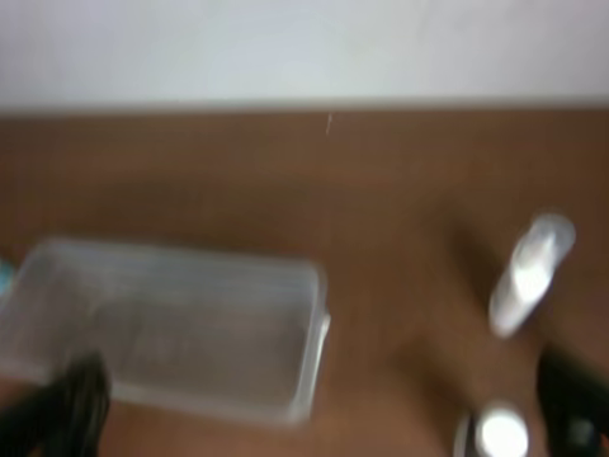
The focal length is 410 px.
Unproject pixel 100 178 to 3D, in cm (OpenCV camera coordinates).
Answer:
(-31.5, -7.8, 63.5)

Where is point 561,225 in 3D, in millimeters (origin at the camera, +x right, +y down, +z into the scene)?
(300, -4, 475)

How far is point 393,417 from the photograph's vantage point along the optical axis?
0.385m

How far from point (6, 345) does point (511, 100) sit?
0.682m

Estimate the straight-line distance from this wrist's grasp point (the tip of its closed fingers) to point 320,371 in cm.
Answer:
34.3

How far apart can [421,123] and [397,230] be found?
19.7cm

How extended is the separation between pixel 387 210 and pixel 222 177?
242mm

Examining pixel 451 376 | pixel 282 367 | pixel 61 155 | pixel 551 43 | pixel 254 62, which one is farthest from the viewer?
pixel 61 155

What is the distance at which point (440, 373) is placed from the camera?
15.77 inches

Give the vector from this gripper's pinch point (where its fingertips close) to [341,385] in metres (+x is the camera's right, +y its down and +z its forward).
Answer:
(0.037, 0.121, 0.313)

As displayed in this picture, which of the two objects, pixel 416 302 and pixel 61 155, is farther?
pixel 61 155

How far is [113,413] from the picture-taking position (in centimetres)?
42.5

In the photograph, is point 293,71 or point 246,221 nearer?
point 246,221

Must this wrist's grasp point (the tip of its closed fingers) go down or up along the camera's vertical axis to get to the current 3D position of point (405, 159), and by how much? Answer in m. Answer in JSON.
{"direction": "up", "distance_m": 0.130}

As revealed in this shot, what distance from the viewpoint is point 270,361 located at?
1.417 feet

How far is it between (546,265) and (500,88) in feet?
1.118

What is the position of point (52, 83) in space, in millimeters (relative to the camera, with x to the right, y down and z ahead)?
(-425, -245, 690)

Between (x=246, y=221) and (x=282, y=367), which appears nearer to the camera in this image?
(x=282, y=367)

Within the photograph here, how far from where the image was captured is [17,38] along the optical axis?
62.9cm

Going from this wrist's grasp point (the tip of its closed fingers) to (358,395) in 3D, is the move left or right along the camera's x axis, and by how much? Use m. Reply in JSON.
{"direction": "right", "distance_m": 0.052}

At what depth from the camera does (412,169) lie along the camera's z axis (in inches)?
21.94

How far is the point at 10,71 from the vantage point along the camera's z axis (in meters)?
0.684

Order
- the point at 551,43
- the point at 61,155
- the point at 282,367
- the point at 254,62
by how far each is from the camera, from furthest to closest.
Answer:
the point at 61,155
the point at 254,62
the point at 551,43
the point at 282,367

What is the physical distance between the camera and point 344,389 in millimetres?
405

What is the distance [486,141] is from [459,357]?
31.1cm

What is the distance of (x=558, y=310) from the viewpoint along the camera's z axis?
1.374 ft

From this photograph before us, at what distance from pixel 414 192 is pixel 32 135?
66.3 cm
